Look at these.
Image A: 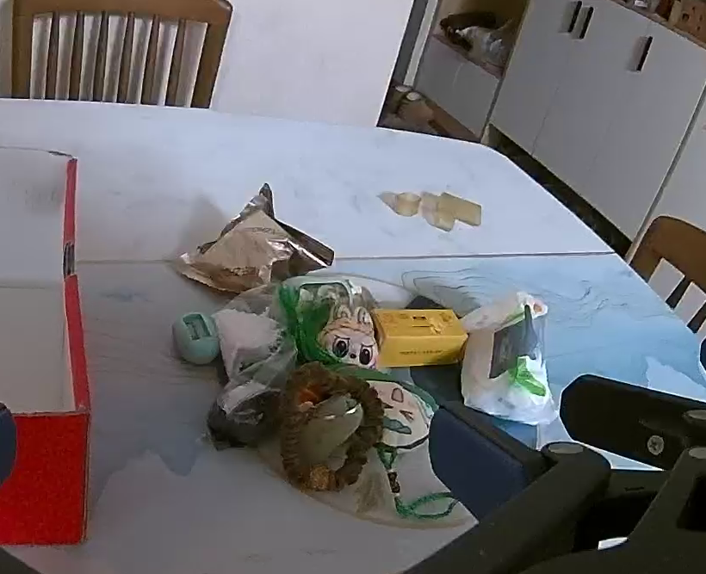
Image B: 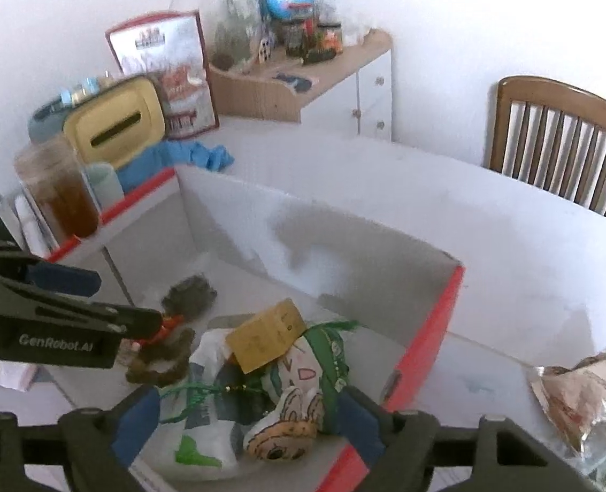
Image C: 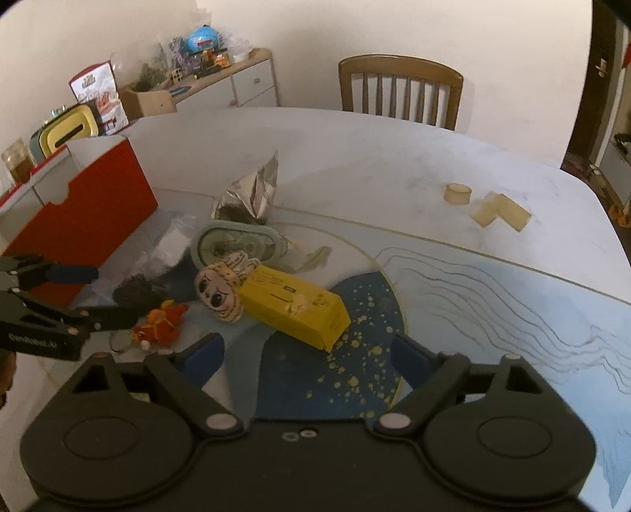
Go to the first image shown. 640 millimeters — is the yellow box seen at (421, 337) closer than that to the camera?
Yes

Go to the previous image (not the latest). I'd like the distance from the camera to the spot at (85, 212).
It's roughly 337 millimeters from the lens.

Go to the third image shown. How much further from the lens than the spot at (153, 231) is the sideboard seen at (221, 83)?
Around 490 millimeters deeper.

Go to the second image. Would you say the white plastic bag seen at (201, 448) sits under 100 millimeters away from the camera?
No

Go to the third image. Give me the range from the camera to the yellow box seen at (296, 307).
Approximately 198 millimeters.

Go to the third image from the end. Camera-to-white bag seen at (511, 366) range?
I'd say 455 millimeters.

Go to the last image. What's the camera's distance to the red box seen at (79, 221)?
I'd estimate 251 millimeters.

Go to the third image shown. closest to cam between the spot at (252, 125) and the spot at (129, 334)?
The spot at (129, 334) is the nearer one.

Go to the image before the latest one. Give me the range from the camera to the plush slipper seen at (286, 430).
The depth is 227 millimeters.

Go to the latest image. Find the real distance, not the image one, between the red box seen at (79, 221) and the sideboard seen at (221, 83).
About 802 millimeters.

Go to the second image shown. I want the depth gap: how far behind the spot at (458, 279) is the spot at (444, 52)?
The spot at (444, 52) is farther by 782 millimeters.

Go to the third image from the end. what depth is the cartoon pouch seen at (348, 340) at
It's 442 millimeters away.

